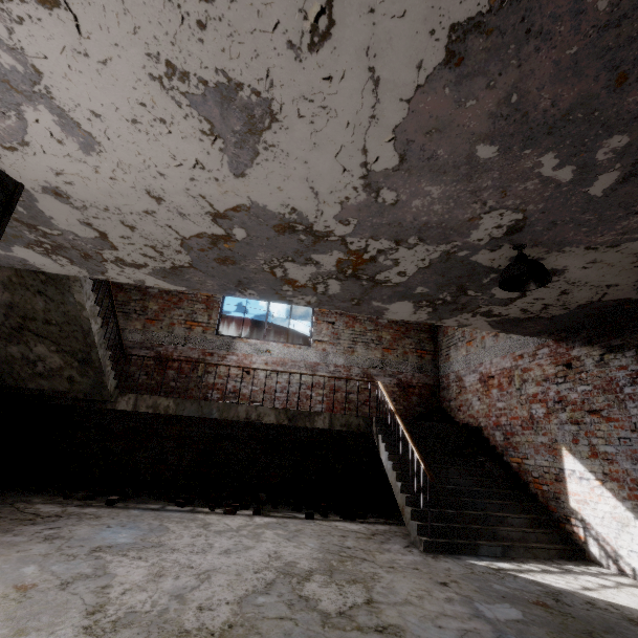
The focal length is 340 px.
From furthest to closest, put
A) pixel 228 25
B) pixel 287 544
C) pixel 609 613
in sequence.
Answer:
pixel 287 544
pixel 609 613
pixel 228 25

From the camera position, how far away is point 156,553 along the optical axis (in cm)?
358

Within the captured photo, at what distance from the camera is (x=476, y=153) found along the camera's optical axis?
2253 millimetres

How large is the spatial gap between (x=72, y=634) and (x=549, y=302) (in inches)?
218

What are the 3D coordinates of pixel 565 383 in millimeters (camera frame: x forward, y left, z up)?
(5385, -3961, -1042)

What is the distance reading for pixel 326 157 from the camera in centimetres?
240

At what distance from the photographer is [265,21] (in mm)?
1631

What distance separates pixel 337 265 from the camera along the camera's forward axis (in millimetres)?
3891

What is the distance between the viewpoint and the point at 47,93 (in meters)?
2.11

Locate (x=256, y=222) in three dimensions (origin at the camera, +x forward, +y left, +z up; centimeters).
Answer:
(322, 60, 93)

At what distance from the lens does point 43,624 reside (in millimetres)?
2221

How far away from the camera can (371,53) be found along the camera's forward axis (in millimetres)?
1727

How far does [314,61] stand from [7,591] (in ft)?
14.0

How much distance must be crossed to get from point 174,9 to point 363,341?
8.35 m

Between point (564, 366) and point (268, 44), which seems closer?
point (268, 44)

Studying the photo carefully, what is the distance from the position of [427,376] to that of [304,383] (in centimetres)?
350

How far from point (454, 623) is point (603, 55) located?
3.90 m

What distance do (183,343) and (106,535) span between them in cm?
520

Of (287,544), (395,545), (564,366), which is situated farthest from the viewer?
(564,366)

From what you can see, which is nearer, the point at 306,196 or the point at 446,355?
the point at 306,196

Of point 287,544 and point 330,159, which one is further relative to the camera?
point 287,544

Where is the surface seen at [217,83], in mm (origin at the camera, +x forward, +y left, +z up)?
(1947, 590, 1371)

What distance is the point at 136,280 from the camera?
4.81m
